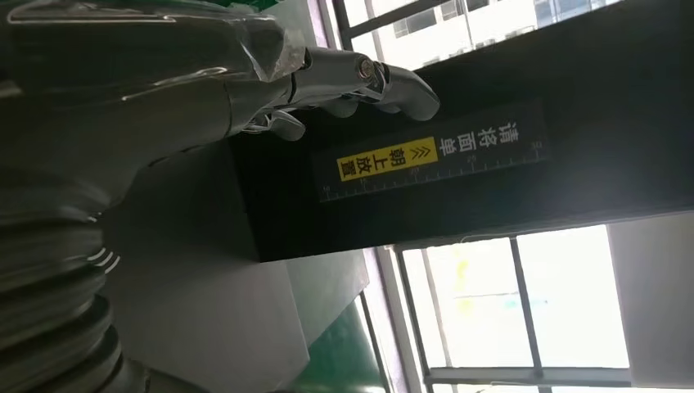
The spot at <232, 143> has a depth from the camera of 0.354 metres.
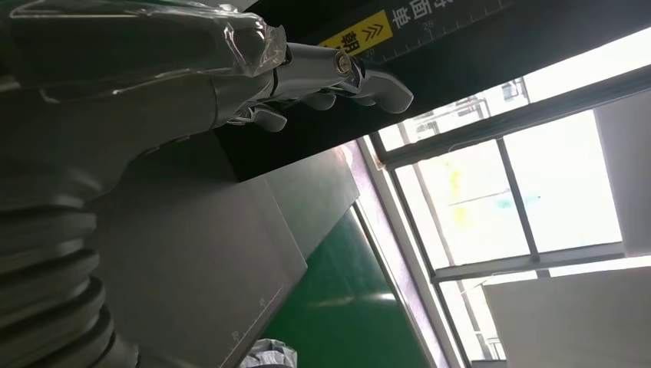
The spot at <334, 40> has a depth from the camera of 0.259 metres.
